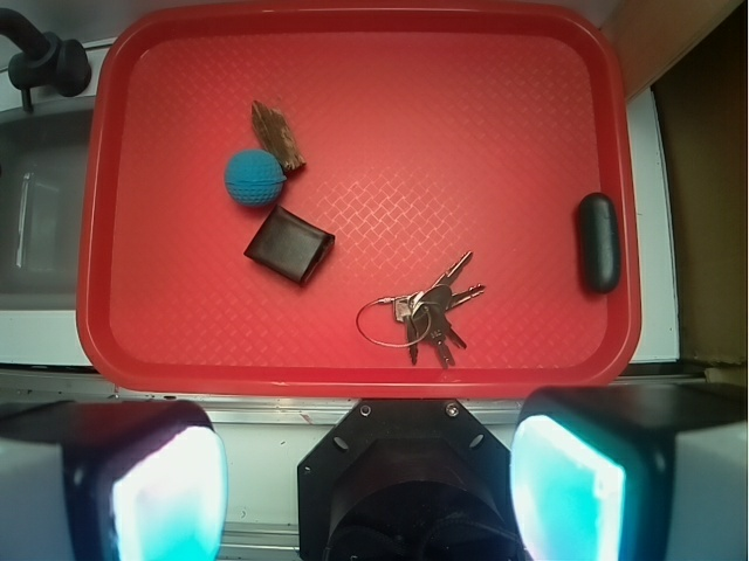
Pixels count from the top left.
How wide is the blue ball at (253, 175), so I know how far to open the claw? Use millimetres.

39 millimeters

